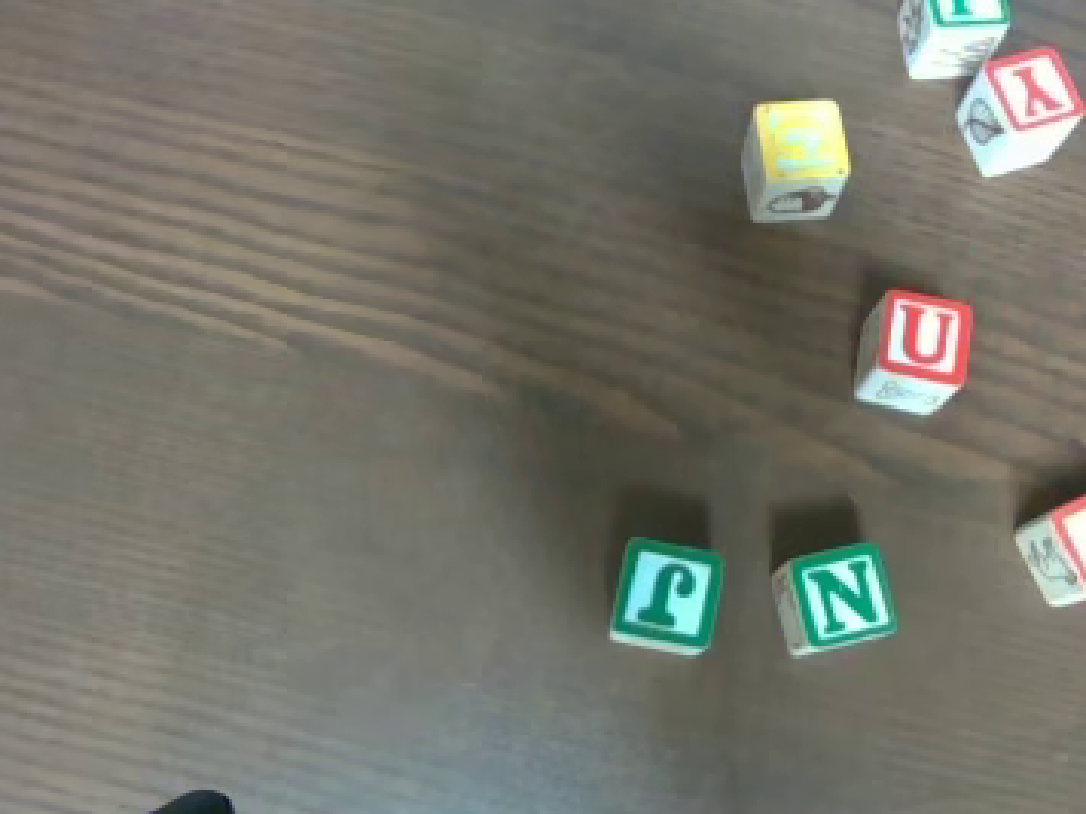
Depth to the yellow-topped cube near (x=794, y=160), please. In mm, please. About 346 mm
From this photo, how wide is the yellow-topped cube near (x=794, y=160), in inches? About 1.4 in
